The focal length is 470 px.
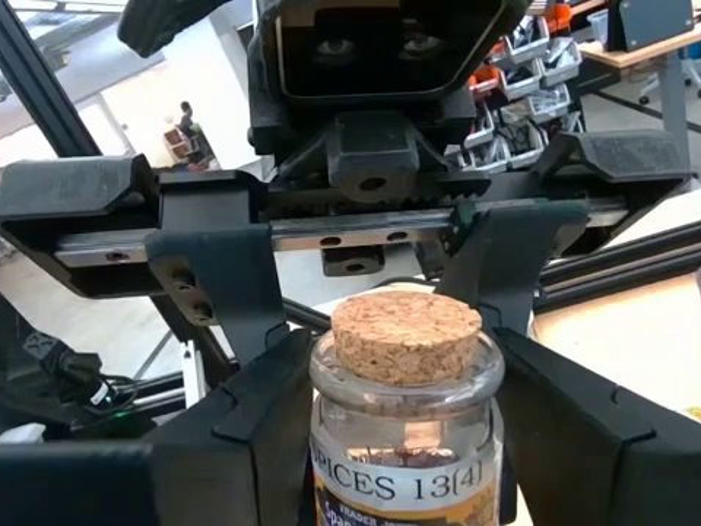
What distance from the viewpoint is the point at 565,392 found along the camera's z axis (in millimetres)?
72

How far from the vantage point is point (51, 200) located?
0.108 metres

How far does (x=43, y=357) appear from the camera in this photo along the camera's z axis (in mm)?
701

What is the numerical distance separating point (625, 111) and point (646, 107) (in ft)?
0.414

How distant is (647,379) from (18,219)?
495 mm

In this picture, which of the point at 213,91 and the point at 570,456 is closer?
the point at 570,456

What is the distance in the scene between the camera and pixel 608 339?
49.6cm

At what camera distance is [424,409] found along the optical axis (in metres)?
0.082

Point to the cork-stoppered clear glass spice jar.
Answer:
[405, 402]

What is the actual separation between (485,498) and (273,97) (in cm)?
10.3

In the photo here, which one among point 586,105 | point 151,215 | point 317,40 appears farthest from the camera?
point 586,105

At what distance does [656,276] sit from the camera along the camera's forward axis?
1.775 feet

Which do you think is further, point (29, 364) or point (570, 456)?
point (29, 364)

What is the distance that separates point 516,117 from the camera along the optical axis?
6.812ft

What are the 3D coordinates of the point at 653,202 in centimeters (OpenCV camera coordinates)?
(8.8, -1.8, 13.7)

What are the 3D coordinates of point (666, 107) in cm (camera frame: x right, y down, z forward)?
(146.8, -72.2, 217.1)

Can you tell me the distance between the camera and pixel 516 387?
0.288ft

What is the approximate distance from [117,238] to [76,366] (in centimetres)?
72.5
